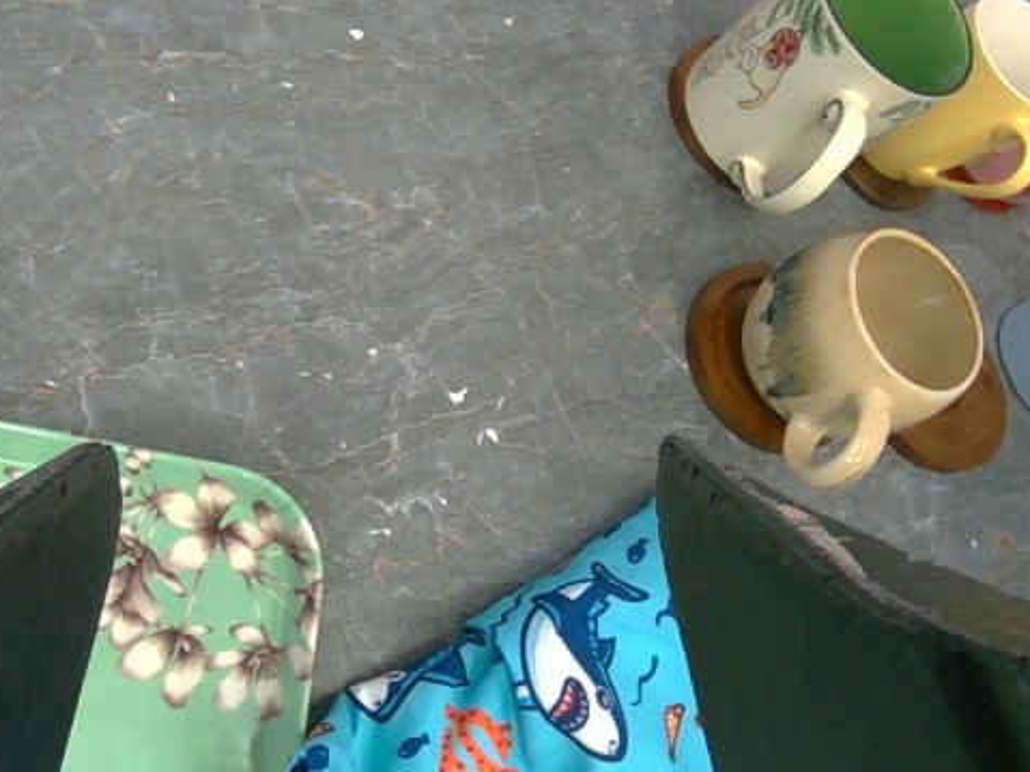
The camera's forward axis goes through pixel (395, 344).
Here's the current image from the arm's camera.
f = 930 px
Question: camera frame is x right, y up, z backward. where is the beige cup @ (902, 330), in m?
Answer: (0.258, 0.008, -0.470)

